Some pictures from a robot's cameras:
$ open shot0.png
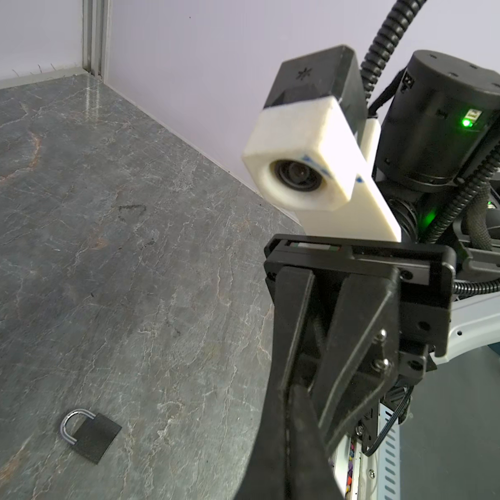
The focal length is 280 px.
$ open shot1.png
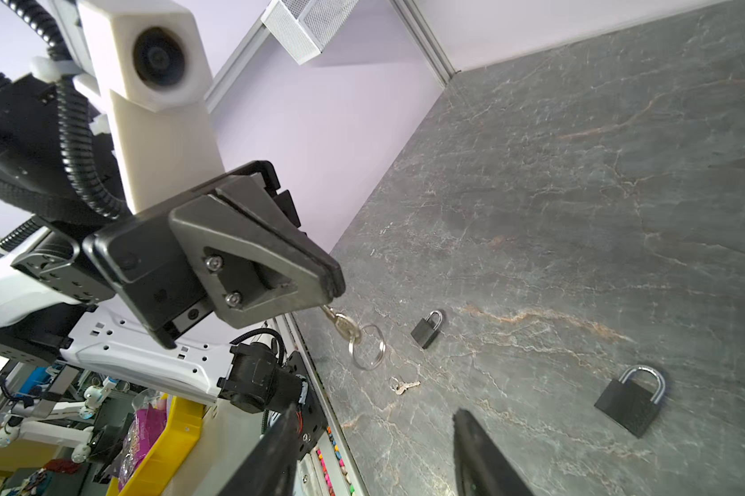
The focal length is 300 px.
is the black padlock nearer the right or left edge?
right
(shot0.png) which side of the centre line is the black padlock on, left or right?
left
